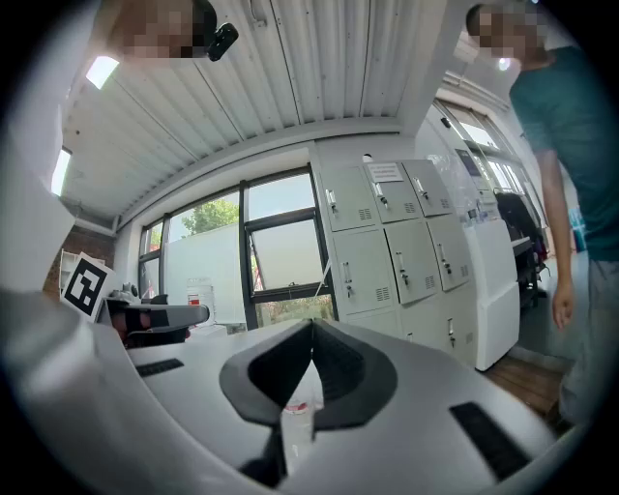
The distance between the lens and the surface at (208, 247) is 1.741m.
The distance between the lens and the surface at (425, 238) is 0.702m.
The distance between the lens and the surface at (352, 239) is 0.762m.
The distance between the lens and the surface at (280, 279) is 1.545m.
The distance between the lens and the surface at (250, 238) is 1.649m.
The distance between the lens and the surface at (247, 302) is 1.426m.
